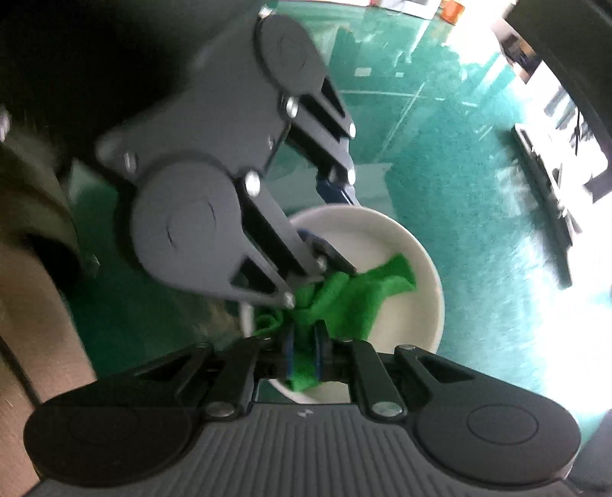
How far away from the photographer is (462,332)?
233 mm

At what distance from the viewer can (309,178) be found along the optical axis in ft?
0.797

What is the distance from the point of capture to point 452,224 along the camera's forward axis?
0.255 metres

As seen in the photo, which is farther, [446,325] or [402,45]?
[402,45]

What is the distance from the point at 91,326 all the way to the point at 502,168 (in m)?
0.484

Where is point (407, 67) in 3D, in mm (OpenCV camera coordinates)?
(154, -261, 303)

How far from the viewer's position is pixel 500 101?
0.329m

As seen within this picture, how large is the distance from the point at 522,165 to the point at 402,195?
0.801ft

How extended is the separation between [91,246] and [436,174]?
1.108 ft

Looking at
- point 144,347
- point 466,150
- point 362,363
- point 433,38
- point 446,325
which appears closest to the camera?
point 362,363

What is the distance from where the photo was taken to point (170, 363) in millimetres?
76

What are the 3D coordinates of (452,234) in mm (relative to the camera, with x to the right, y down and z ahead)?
(156, -24, 253)

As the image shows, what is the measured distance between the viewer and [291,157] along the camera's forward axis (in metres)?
0.244

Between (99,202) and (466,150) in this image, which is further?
(466,150)

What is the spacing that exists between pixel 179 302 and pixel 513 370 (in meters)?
0.347

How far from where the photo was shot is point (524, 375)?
234 millimetres

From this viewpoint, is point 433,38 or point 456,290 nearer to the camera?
point 456,290

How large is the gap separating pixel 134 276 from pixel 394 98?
0.327 m

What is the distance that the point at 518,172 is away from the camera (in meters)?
0.295

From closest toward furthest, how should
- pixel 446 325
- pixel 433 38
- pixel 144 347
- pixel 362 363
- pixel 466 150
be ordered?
pixel 362 363 < pixel 144 347 < pixel 446 325 < pixel 466 150 < pixel 433 38

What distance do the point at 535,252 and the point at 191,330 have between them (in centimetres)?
39.6

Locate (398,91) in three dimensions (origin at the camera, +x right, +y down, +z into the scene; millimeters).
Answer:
(126, -202, 287)

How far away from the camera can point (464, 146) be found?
284mm
